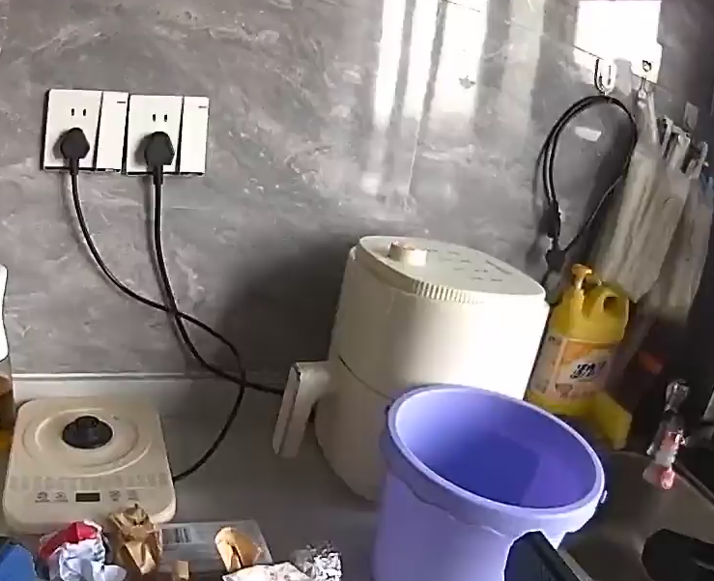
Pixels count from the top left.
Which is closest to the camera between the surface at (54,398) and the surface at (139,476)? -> Going with the surface at (139,476).
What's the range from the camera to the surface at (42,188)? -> I'd say 57.1cm.
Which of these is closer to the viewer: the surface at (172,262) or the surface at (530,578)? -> Pretty sure it's the surface at (530,578).
